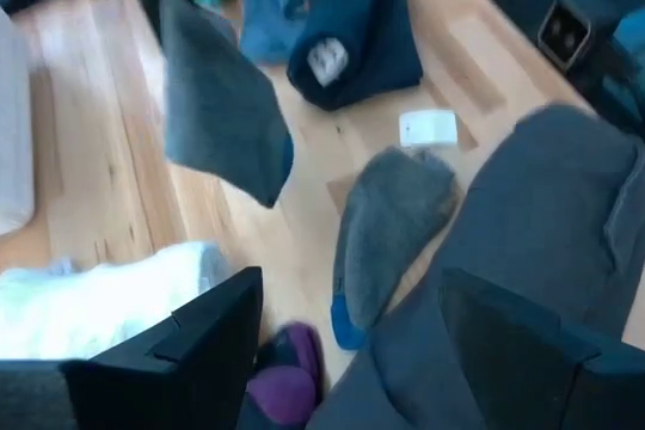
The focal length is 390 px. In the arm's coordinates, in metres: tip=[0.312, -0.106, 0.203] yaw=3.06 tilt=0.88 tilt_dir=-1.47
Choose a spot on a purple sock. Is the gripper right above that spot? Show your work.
Purple sock: pixel (286, 382)
Where the gripper would land: (387, 360)
Gap right in the image ≈ -0.068 m
Gap up in the image ≈ -0.009 m
Image right, in the arm's axes = (cos(yaw), sin(yaw)) = (cos(3.06), sin(3.06)) = (-0.997, 0.082)
Image up, in the arm's axes = (-sin(yaw), cos(yaw)) = (-0.082, -0.997)
Move = gap right × image right + gap up × image up = -0.068 × (-0.997, 0.082) + (-0.009) × (-0.082, -0.997) = (0.069, 0.003) m
Target = tip + move = (0.312, -0.106) + (0.069, 0.003) = (0.381, -0.103) m
Distance to move = √(0.069² + 0.003²) = 0.069 m
Lined up (within 0.02 m)? 0.069 ≥ 0.02, so no
